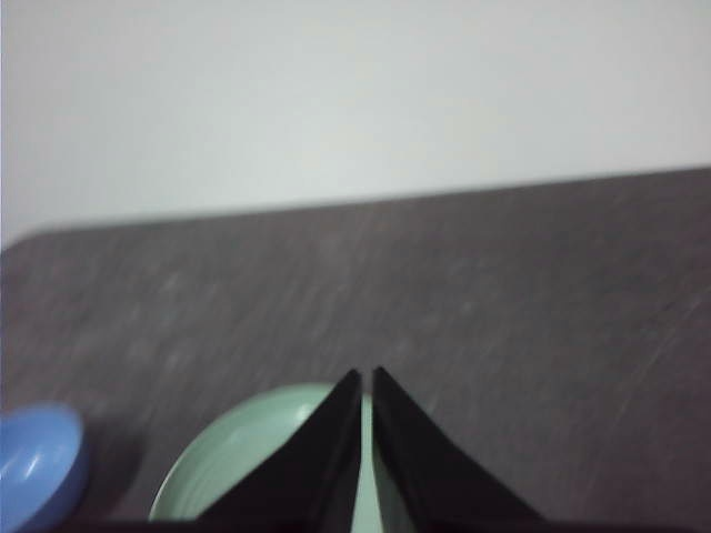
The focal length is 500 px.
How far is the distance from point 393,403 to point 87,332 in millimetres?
650

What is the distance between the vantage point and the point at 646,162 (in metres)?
0.70

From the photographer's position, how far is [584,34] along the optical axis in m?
0.62

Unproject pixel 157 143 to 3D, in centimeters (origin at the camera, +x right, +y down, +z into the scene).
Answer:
(-33.2, -19.5, 80.7)

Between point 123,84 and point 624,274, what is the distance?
0.73m

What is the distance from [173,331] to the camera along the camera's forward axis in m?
0.61

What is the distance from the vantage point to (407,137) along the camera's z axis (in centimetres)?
73.5

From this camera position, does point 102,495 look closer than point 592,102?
Yes

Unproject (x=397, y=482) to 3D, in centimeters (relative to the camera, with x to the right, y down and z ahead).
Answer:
(0.6, 3.7, 8.5)

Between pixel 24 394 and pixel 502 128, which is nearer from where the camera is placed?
pixel 24 394

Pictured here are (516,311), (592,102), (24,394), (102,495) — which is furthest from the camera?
(592,102)

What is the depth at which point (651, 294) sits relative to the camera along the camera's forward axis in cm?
50.4

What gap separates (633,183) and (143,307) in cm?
68.2

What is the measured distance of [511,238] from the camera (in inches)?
25.03

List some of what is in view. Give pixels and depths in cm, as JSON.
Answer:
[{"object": "blue bowl", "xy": [39, 468], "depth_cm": 45.7}, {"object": "green plate", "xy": [246, 460], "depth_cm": 42.6}]

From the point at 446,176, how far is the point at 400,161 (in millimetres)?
73

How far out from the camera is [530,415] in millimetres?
414

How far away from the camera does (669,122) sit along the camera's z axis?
665 mm
